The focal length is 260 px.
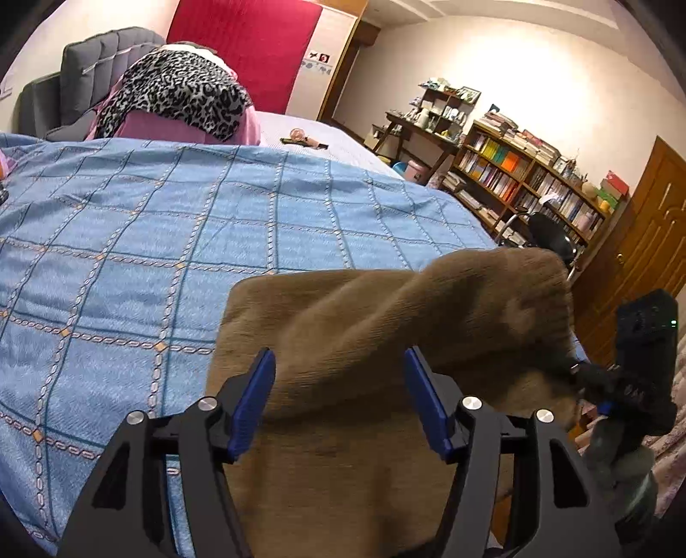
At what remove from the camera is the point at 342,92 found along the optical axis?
485.4 cm

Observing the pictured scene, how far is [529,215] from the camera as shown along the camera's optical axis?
57.93 inches

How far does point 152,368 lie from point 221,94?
1019 mm

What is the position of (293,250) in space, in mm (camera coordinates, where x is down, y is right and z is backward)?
(-56, -75, -423)

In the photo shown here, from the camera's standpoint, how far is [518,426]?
0.064 meters

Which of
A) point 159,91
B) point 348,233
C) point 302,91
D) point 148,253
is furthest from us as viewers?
point 302,91

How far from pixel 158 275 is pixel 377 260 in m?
0.368

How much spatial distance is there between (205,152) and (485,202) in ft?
8.132

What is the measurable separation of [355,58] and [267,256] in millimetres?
6400

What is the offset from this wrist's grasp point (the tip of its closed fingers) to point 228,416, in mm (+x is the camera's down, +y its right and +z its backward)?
(5, -34, 62)

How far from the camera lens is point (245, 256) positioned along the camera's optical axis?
37.2cm

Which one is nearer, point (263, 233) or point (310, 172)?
point (263, 233)

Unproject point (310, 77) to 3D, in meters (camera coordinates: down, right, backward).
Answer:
(-2.877, -0.410, -2.843)

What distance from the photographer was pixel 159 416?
0.556ft

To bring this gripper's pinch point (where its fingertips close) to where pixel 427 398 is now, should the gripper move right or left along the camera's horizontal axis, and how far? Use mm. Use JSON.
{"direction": "right", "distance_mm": 31}

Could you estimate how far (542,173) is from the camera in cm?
159.7

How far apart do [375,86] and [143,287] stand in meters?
5.091

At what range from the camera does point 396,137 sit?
3.222 m

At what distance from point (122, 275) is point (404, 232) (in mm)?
579

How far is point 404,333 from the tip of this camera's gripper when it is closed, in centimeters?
4.3

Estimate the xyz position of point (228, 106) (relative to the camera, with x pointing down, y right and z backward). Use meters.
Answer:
(-0.687, -0.429, -0.786)

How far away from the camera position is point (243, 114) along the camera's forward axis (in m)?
0.831

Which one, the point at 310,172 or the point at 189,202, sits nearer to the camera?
the point at 189,202

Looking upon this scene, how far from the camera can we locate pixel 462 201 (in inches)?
92.51

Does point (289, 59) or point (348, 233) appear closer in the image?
point (348, 233)

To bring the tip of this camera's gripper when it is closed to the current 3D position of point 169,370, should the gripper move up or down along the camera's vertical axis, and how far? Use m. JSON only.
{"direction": "down", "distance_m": 0.049}

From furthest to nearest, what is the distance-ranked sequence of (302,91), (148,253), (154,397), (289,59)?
(302,91) > (289,59) > (148,253) > (154,397)
